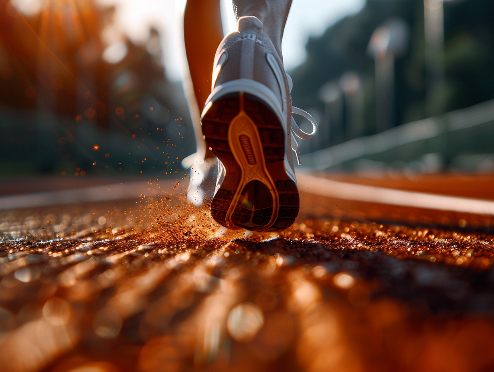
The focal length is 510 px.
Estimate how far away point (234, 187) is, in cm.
54.6
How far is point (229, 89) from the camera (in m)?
0.514
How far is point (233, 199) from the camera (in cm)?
54.6
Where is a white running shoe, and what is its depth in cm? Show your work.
Pixel: (253, 133)
Opposite edges: (245, 17), (260, 231)
Apparent size = √((260 − 245)² + (231 − 17)²) = 215 px
Physical size ≈ 23.0 cm
Depth = focal length × physical size / apparent size = 510 × 23.0 / 215 = 54.6 cm
